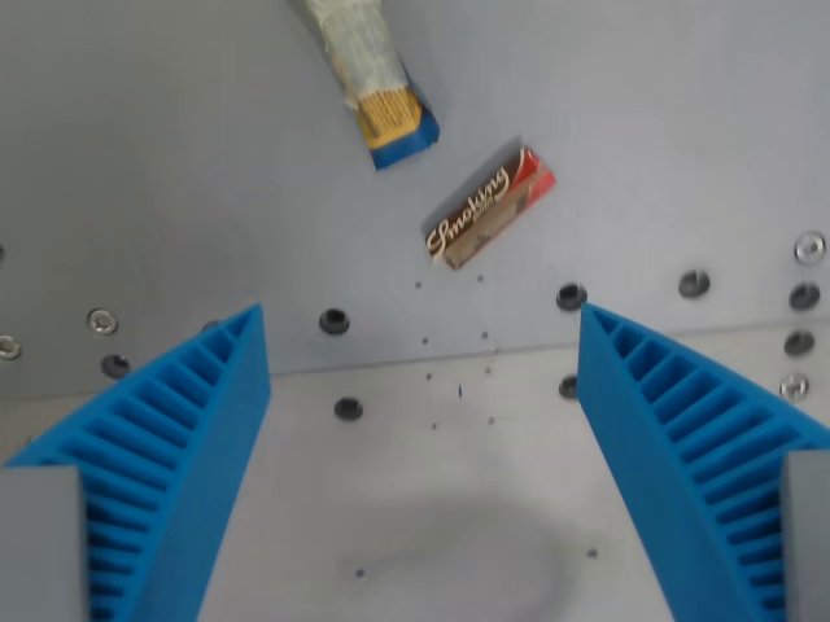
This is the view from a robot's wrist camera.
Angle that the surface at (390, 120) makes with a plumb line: 73°
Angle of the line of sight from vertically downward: 25°
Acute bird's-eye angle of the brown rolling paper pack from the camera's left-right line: 44°
